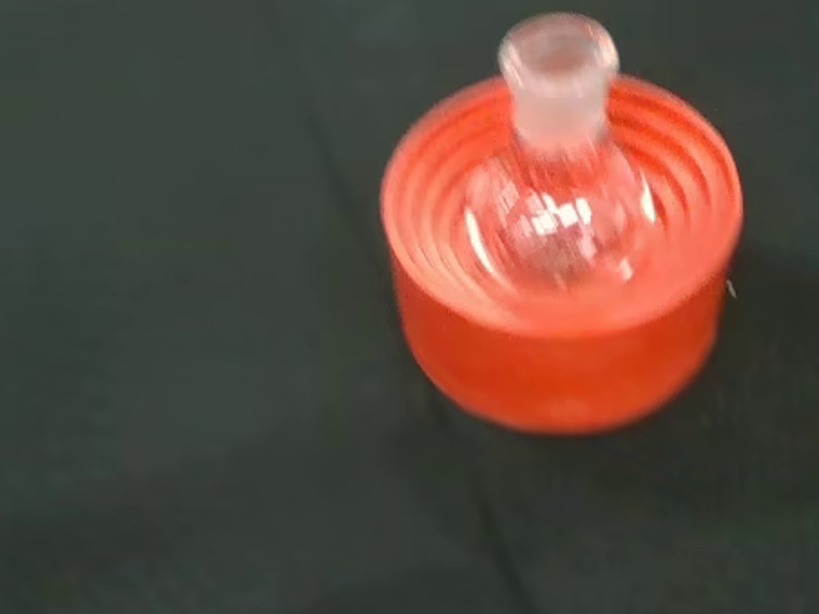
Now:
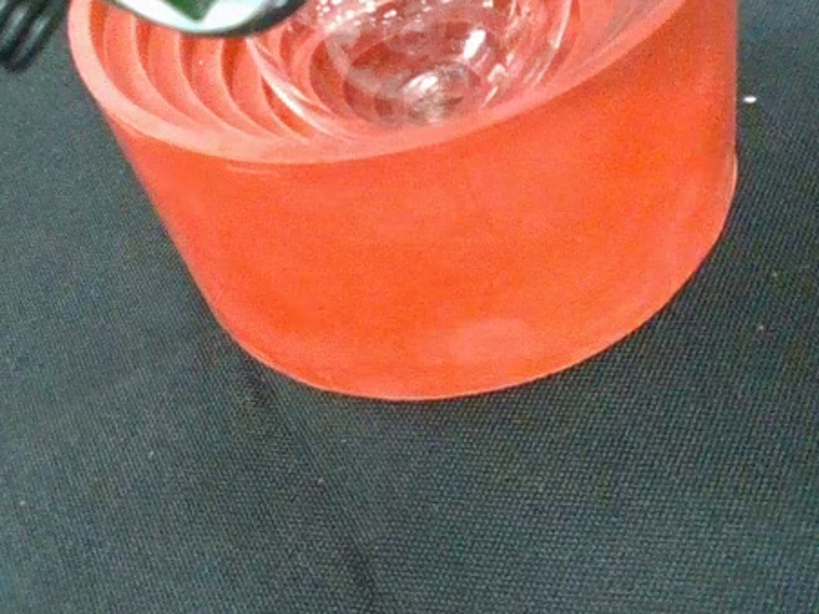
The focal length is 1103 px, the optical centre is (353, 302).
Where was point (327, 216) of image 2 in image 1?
[505, 348]
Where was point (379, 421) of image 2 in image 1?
[499, 434]
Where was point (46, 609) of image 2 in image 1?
[318, 498]
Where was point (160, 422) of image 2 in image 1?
[380, 409]
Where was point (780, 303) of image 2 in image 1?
[720, 414]
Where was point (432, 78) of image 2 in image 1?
[563, 261]
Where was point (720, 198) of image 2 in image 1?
[702, 352]
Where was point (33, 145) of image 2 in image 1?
[307, 212]
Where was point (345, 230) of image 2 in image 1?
[512, 355]
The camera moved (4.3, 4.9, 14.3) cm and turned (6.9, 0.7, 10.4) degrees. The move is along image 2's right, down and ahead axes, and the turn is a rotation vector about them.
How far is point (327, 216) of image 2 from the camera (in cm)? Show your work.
Match in image 1: (505, 348)
Lens distortion: small
Corrected for the turn = (505, 348) rotated by (-6.9, -0.7, -10.4) degrees = (511, 454)
Shift in y = 454 - 216 = 238 px
Pixels from centre = 454 - 302 = 152 px
Depth = (focal length · move down - pixels from centre · move ahead) / shift = (1103 · 4.9 - 152 · 14.3) / 238 = (5404.7 - 2173.6) / 238 = 3231.1 / 238 = 13.6 cm
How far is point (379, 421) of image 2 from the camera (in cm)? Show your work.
Match in image 1: (499, 434)
Lens distortion: small
Corrected for the turn = (499, 434) rotated by (-6.9, -0.7, -10.4) degrees = (522, 542)
Shift in x = 522 - 379 = 143 px
Pixels from centre = 522 - 353 = 169 px
Depth = (focal length · move right - pixels from centre · move ahead) / shift = (1103 · 4.3 - 169 · 14.3) / 143 = (4742.9 - 2416.7) / 143 = 2326.2 / 143 = 16.3 cm
